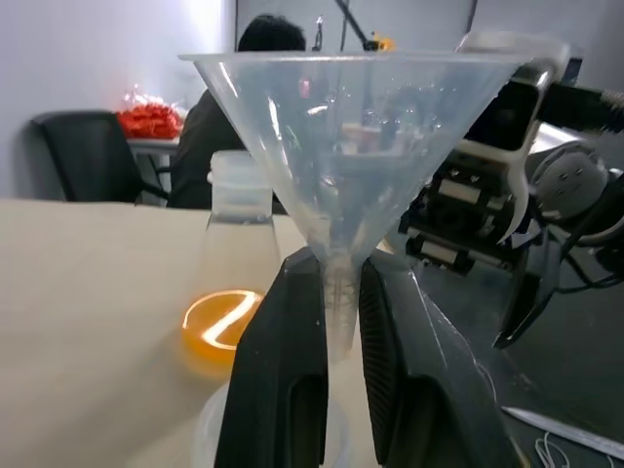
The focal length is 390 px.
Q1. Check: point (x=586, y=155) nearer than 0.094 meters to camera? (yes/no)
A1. no

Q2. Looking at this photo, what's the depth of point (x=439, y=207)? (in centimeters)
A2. roughly 19.3 centimeters

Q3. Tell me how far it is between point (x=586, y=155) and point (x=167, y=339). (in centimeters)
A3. roughly 32.1 centimeters

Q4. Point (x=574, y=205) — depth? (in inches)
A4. roughly 8.7 inches

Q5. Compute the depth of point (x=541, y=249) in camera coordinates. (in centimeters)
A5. roughly 19.2 centimeters

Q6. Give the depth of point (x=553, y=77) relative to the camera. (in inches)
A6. roughly 6.1 inches

